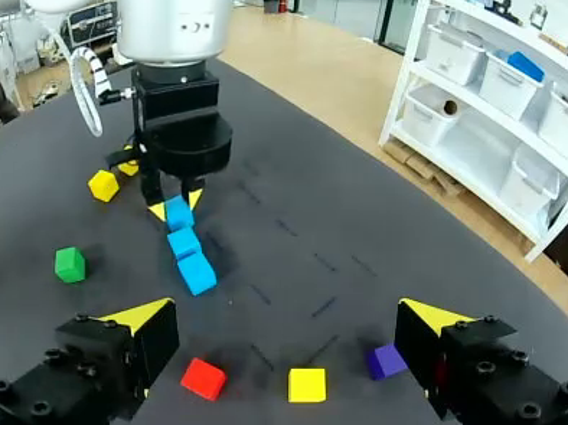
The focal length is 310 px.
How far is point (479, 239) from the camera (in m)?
0.399
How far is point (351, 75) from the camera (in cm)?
237.3
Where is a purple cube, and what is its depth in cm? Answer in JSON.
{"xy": [385, 362], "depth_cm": 24.7}
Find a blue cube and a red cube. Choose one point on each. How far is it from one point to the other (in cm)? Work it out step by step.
Blue cube: pixel (196, 271), depth: about 29.9 cm
Red cube: pixel (203, 379), depth: about 22.3 cm
Gap across the image: about 8.5 cm
Depth gap = 29.9 - 22.3 = 7.6 cm
Total distance = sqrt(gap across the image^2 + depth gap^2) = sqrt(8.5^2 + 7.6^2) = 11.4 cm
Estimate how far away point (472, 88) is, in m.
1.205
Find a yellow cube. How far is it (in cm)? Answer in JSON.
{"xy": [306, 381], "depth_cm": 23.3}
